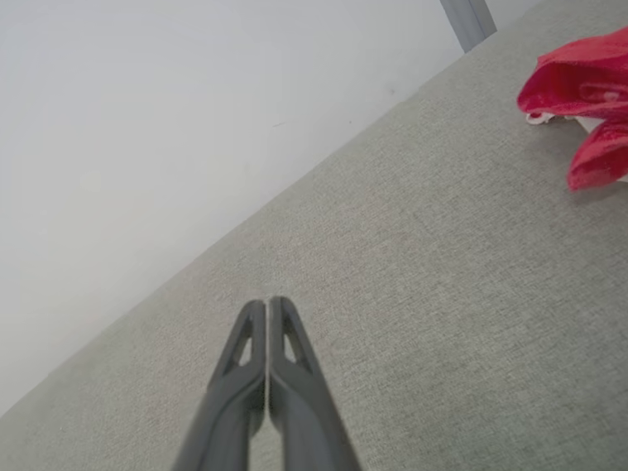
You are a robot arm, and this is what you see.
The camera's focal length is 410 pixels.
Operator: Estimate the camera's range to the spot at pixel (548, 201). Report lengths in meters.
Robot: I'd say 0.223 m.
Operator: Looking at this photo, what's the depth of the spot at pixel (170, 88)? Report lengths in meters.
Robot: Somewhere near 0.468 m.
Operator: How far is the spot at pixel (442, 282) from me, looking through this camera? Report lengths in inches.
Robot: Somewhere near 8.9 in.
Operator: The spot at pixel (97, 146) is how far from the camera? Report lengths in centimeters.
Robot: Looks like 46.6 cm.
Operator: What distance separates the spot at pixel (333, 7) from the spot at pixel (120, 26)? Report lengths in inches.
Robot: approx 9.7 in
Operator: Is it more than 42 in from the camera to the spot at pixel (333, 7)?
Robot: No
